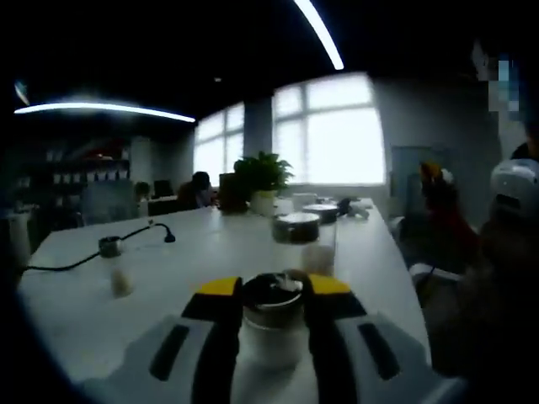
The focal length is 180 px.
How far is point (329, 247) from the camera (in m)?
0.246
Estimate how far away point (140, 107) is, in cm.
236.5
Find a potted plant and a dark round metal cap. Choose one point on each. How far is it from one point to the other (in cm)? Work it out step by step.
Potted plant: pixel (263, 174), depth ≈ 103.6 cm
Dark round metal cap: pixel (296, 227), depth ≈ 17.8 cm
Offset across the image ≈ 20.1 cm
Depth offset = 103.6 - 17.8 = 85.8 cm
Total distance = sqrt(offset across the image^2 + depth offset^2) = sqrt(20.1^2 + 85.8^2) = 88.1 cm
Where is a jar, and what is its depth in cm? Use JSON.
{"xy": [324, 265], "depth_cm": 23.9}
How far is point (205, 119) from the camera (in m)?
3.944
